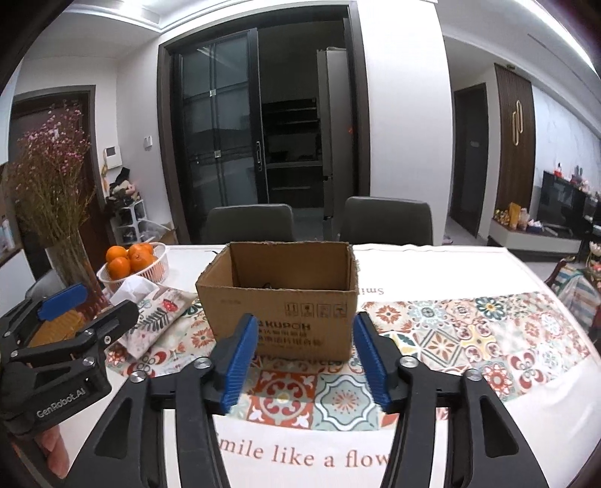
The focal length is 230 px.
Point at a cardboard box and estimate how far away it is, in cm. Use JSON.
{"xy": [301, 292], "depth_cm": 28.4}
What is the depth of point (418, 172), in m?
1.326
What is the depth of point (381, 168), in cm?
135.4
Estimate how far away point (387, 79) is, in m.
1.060
